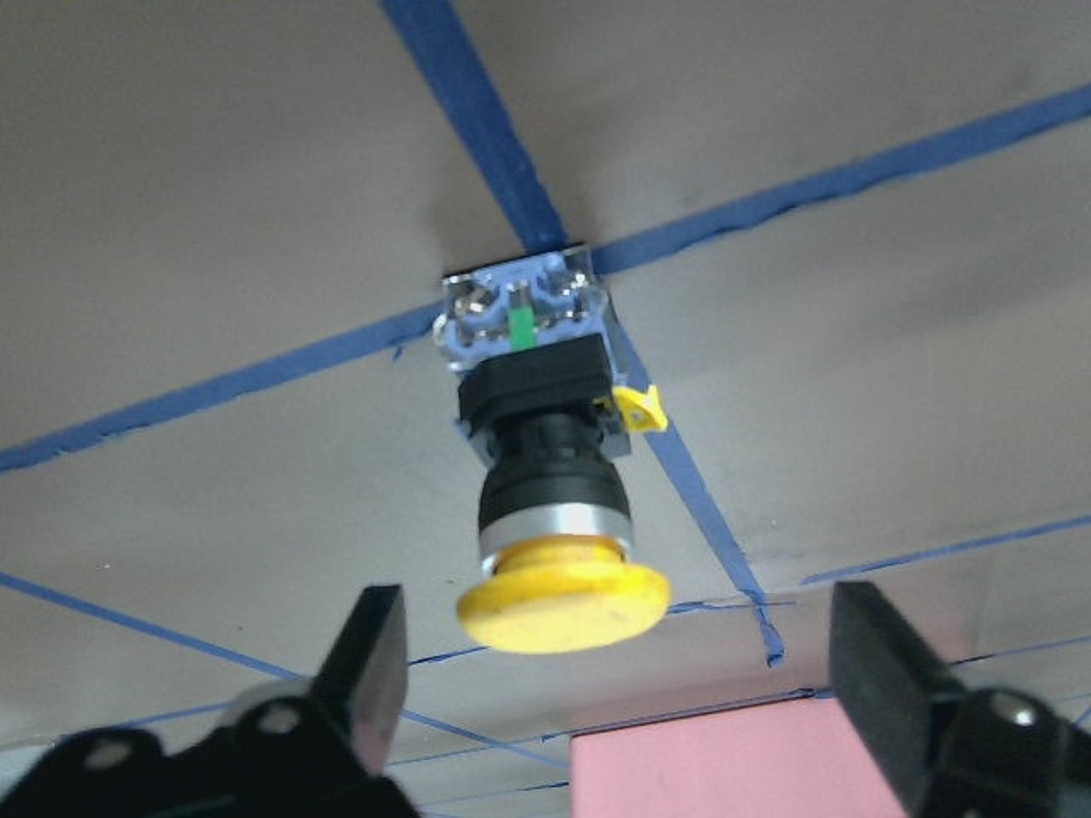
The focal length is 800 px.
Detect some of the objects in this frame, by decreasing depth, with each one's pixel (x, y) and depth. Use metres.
pink box: [791, 759], 0.549 m
yellow push button switch: [565, 593], 0.129 m

